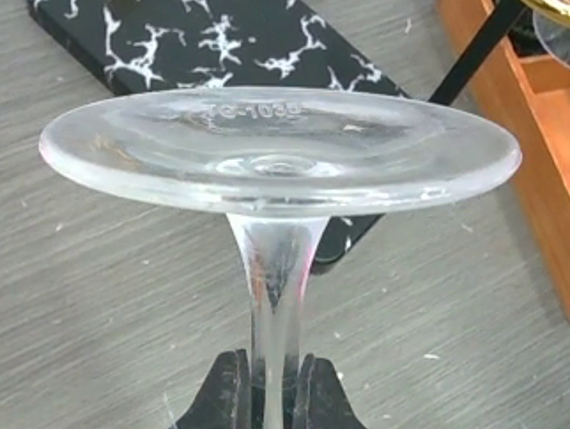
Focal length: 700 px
Which sits in front relative to the camera, the surface at (133, 364) or the surface at (519, 124)?
The surface at (133, 364).
Out of the surface at (469, 20) and the surface at (234, 319), which is closer in?
The surface at (234, 319).
Tell me the distance from the viewpoint to the surface at (92, 7).
0.449 m.
